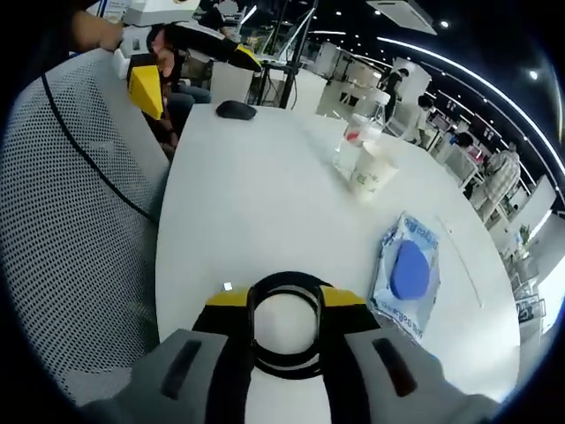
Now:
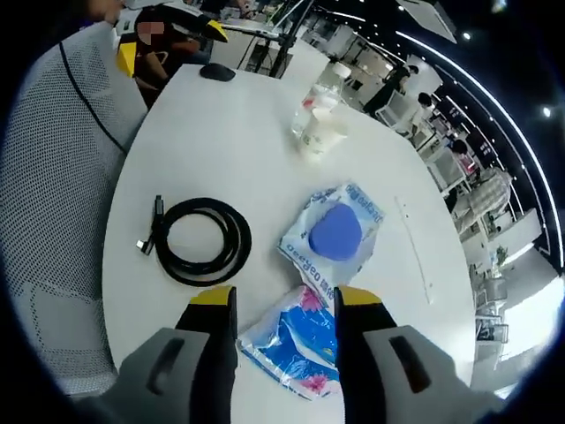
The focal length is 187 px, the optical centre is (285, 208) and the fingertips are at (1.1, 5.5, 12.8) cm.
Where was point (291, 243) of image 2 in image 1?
[383, 299]
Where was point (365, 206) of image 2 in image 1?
[424, 235]
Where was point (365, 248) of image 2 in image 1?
[433, 278]
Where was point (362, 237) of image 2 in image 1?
[429, 268]
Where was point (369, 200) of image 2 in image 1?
[426, 228]
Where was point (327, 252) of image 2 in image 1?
[408, 294]
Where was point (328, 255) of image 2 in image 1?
[410, 297]
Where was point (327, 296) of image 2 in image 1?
[418, 337]
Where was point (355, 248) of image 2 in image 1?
[427, 281]
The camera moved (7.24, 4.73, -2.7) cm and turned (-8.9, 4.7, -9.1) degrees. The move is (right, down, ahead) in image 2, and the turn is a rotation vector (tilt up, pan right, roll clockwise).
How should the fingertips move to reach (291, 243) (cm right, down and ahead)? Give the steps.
Same point in image 1: (383, 299)
Lens distortion: too large to triangulate
Depth by eye ≈ 22.6 cm
Right of the camera = (x − centre x) × depth ÷ focal length = (291 − 285) × 22.6 ÷ 187 = 0.7 cm
Down from the camera = (y − centre y) × depth ÷ focal length = (243 − 208) × 22.6 ÷ 187 = 4.2 cm
Offset = (right, down, depth) − fingertips = (0.7, 4.2, 22.6) − (1.1, 5.5, 12.8) = (-0.4, -1.3, 9.8) cm
Would closing now pinch that exact spot? no
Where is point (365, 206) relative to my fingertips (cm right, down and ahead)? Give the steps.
Same point in image 1: (424, 235)
Lens distortion: too large to triangulate
Depth by eye ≈ 31.8 cm
Right of the camera ≈ 14.6 cm
Down from the camera ≈ -0.4 cm
Offset = (right, down, depth) − fingertips = (14.6, -0.4, 31.8) − (1.1, 5.5, 12.8) = (13.5, -5.9, 19.0) cm
Would closing now pinch that exact spot? no
